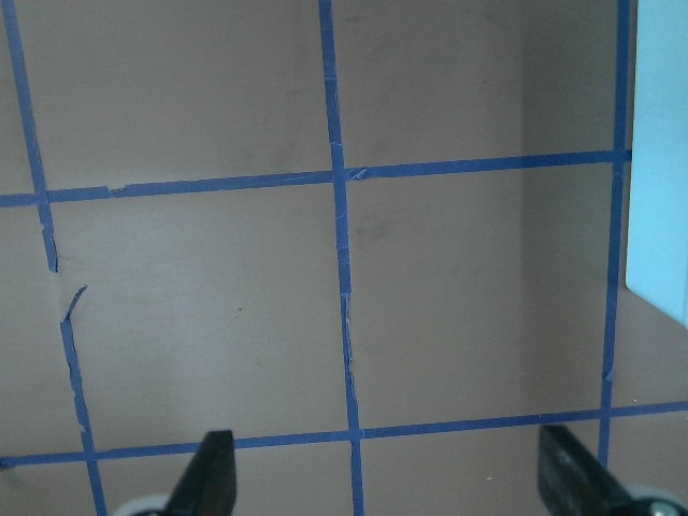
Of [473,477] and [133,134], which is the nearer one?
[133,134]

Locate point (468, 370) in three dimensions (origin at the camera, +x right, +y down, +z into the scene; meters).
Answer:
(0.109, 0.107, 0.459)

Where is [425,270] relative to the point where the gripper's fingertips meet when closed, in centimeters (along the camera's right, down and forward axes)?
(5.5, -4.6, 27.7)

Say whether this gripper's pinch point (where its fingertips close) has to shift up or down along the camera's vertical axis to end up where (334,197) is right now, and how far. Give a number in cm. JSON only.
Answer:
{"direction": "up", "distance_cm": 10.9}

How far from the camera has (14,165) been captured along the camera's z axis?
404mm

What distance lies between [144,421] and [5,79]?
31.2cm

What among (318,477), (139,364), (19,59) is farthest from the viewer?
(318,477)

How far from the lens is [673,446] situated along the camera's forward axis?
0.484 meters

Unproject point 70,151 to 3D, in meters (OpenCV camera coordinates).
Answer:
(-0.228, -0.084, 0.403)

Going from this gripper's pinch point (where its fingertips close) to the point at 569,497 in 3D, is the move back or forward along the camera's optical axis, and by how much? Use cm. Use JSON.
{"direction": "back", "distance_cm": 3.5}

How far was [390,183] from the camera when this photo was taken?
0.419 m

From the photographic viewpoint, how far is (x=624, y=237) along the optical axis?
1.431ft

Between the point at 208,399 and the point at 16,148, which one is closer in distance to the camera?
the point at 16,148

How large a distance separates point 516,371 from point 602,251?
0.436ft

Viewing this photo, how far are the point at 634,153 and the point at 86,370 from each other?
513 millimetres

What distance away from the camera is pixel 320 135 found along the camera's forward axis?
1.338 feet

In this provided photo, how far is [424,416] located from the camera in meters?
0.467

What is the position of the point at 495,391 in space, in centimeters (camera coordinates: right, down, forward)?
(13.5, 12.8, 46.4)

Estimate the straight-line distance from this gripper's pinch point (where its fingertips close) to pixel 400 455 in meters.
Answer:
0.344

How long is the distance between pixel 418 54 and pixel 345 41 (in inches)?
2.33

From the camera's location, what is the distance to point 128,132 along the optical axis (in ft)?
1.317

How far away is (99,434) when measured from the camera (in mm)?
458

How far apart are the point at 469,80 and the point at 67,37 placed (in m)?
0.318

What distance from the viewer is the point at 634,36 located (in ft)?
1.312

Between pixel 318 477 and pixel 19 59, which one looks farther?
pixel 318 477

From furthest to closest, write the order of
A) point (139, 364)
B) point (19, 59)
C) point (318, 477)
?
point (318, 477) → point (139, 364) → point (19, 59)

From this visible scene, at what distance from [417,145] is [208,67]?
0.179 meters
